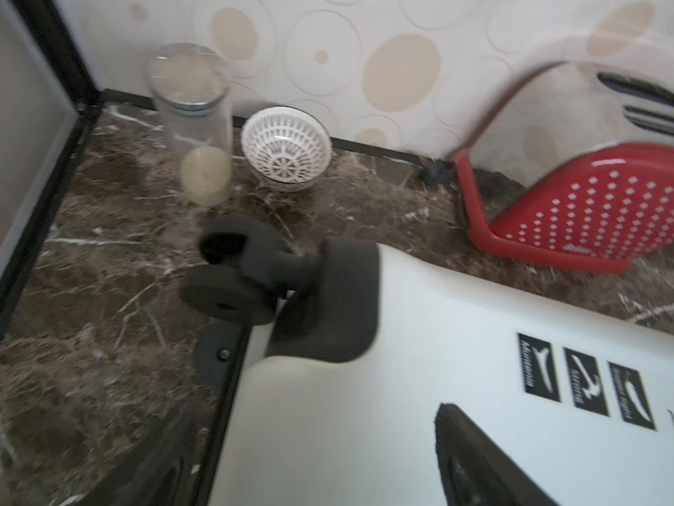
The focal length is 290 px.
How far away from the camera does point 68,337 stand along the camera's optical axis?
27.2cm

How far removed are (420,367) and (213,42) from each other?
42.3 cm

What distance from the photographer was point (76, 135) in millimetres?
389

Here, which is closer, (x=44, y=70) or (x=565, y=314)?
(x=565, y=314)

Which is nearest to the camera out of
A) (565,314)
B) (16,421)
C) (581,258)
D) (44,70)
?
(565,314)

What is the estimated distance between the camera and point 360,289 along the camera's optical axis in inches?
5.69

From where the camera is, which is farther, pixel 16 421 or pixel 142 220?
pixel 142 220

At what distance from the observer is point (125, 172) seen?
350 millimetres

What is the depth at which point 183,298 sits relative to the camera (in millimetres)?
168

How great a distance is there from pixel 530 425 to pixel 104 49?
0.55 metres

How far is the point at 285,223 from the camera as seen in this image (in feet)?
1.26

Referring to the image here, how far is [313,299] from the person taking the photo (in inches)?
5.85

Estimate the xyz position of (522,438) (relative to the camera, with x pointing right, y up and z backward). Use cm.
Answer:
(8.2, -7.7, -13.7)

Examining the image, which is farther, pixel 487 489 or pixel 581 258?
pixel 581 258

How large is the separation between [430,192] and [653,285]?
41.6 centimetres

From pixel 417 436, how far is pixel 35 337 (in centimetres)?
35.4

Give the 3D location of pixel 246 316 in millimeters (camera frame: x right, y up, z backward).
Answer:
(-56, -36, -176)

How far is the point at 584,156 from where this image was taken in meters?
0.33

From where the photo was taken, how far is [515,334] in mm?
157

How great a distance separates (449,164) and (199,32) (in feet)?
1.35

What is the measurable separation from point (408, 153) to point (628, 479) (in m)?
0.45

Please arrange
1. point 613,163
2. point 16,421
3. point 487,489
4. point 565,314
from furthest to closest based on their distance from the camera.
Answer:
1. point 613,163
2. point 16,421
3. point 565,314
4. point 487,489

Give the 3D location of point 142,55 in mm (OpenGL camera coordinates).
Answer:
(-259, 245, -372)
